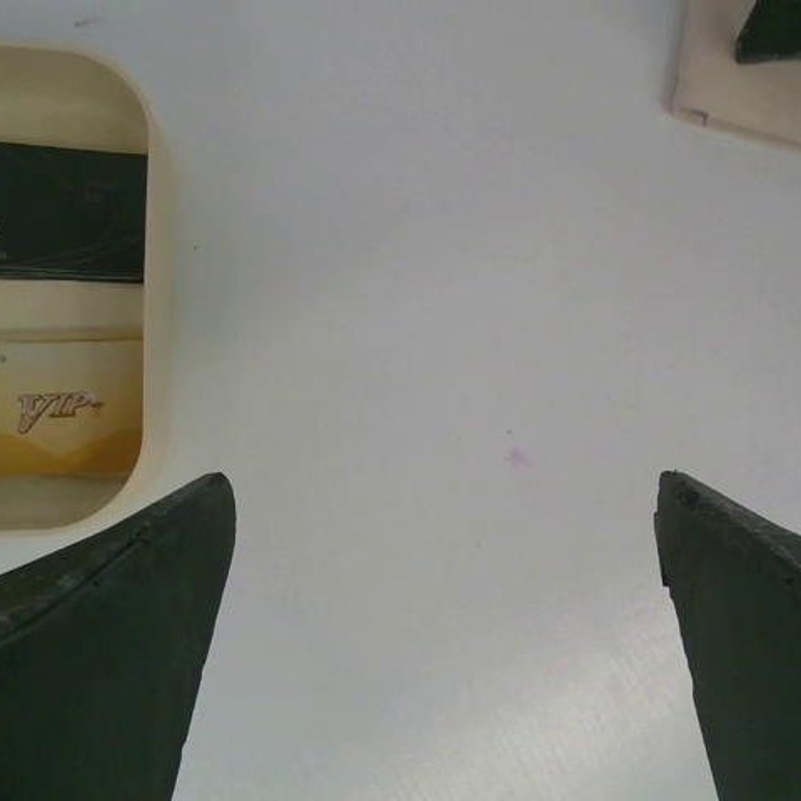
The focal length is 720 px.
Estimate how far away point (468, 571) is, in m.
0.32
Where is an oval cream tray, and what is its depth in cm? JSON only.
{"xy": [159, 251], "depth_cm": 29.8}
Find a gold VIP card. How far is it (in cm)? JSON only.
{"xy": [30, 409], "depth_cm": 29.5}
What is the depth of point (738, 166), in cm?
36.6
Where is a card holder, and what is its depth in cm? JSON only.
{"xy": [750, 94], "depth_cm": 36.7}
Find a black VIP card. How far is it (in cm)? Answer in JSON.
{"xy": [40, 209], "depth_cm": 30.2}
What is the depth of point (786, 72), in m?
0.37
